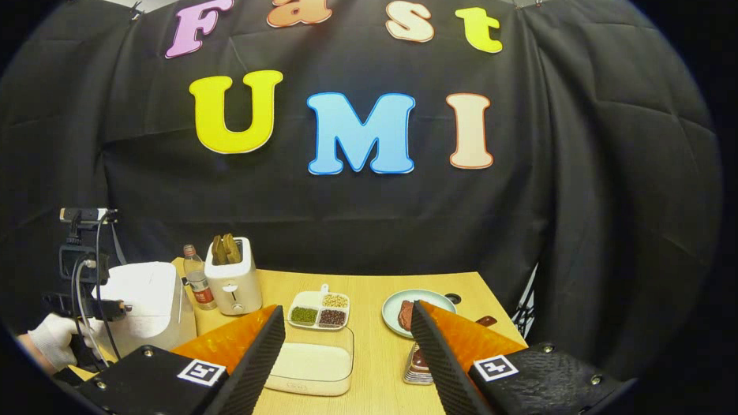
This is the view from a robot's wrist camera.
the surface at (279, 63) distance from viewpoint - 667 mm
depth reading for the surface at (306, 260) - 872 mm
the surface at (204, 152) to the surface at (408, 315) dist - 854 mm
